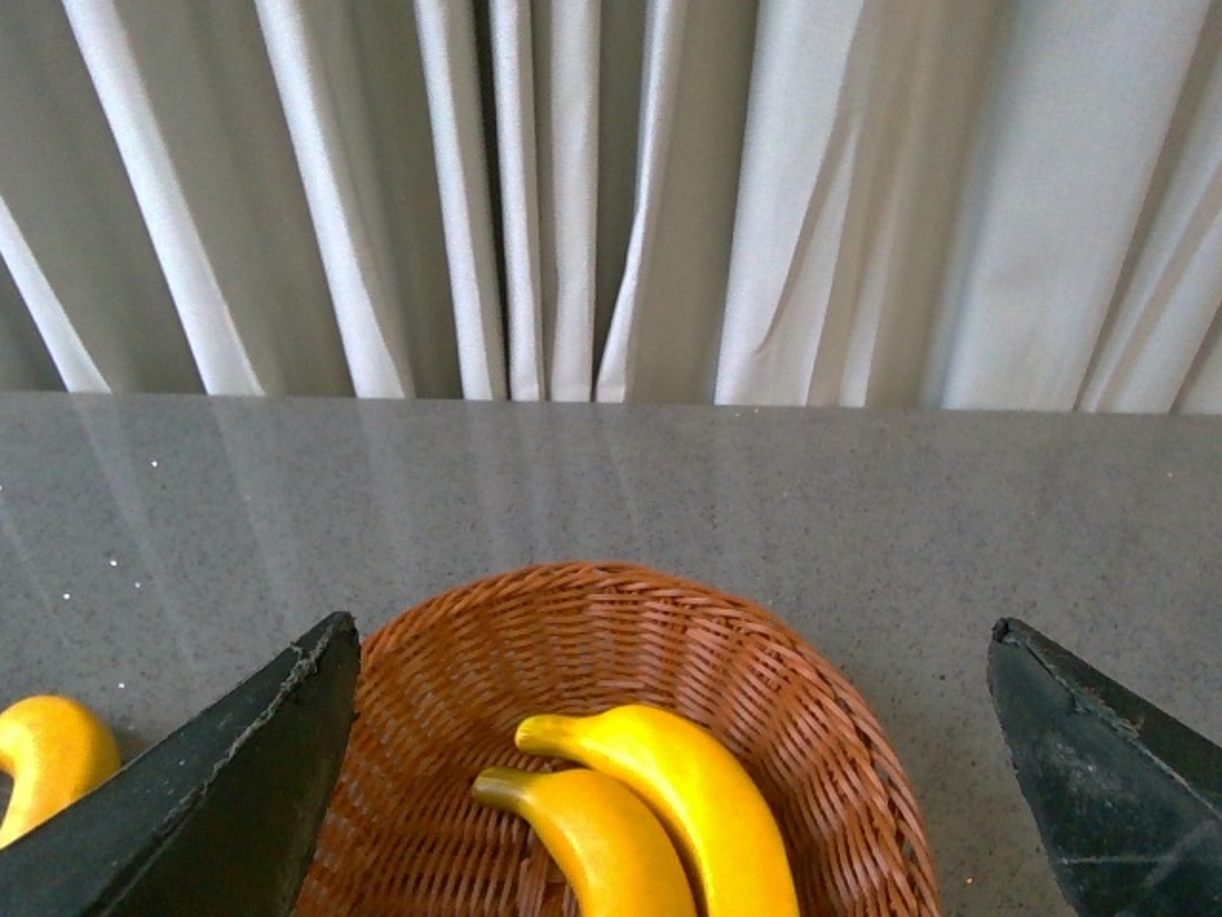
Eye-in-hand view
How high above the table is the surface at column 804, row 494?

approx. 0 mm

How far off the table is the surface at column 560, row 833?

approx. 47 mm

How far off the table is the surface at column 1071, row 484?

approx. 0 mm

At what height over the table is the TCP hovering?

approx. 235 mm

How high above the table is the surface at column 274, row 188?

approx. 167 mm

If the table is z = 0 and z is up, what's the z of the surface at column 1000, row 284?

approx. 111 mm

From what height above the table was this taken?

approx. 309 mm

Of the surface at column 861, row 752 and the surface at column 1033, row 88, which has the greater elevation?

the surface at column 1033, row 88

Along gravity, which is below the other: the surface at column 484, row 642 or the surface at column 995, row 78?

the surface at column 484, row 642

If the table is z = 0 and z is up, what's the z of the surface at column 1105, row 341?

approx. 68 mm

